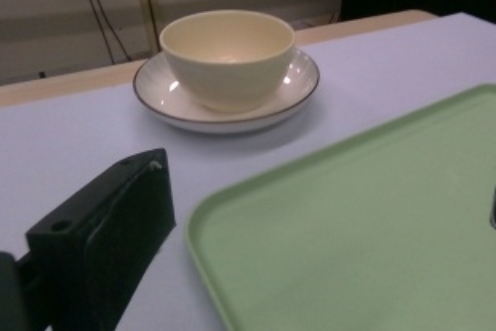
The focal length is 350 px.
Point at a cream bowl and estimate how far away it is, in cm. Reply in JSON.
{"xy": [226, 47], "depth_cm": 36.9}
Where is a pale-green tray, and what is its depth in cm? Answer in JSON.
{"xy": [349, 243], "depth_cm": 22.7}
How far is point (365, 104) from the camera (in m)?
0.371
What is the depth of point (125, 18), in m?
1.324
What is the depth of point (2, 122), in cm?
31.8
